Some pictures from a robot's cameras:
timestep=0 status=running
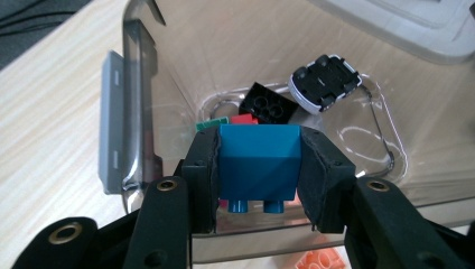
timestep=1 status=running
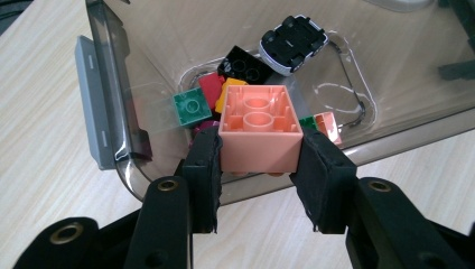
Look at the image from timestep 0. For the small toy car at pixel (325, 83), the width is 40 mm.
